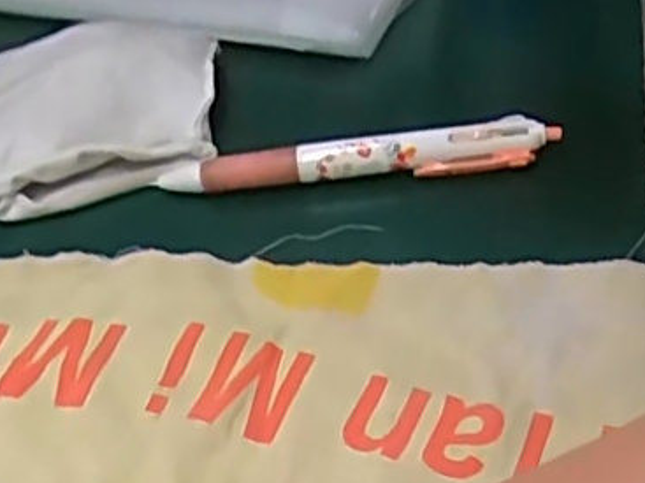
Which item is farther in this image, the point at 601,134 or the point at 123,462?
the point at 601,134

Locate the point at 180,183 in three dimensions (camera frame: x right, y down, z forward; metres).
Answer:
(-0.051, -0.021, 0.368)

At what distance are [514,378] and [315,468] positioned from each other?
0.062 metres

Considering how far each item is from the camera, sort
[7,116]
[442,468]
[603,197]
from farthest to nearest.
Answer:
[7,116], [603,197], [442,468]

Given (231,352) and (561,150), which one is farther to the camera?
(561,150)

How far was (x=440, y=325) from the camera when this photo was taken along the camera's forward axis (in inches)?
11.87

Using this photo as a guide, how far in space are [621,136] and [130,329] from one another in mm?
191

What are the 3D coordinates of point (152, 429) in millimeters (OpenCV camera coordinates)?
(-48, 54, 289)

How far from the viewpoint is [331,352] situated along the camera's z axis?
30.0 centimetres

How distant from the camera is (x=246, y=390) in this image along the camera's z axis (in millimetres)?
295

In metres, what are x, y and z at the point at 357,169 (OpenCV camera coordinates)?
(0.013, -0.026, 0.358)

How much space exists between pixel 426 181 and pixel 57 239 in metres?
0.130

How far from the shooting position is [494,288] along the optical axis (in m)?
0.309

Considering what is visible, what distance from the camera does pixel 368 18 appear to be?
420 mm

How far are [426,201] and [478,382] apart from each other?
0.089m

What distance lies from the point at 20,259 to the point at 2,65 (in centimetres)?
10.8

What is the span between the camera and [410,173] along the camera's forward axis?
0.357 metres

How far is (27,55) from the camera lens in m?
0.422

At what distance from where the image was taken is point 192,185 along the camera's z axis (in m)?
0.366

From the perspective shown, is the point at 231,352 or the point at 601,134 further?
the point at 601,134

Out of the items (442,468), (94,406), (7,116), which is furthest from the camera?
(7,116)

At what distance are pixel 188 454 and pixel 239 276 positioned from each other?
7.0cm

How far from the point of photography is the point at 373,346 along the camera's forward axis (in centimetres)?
30.0
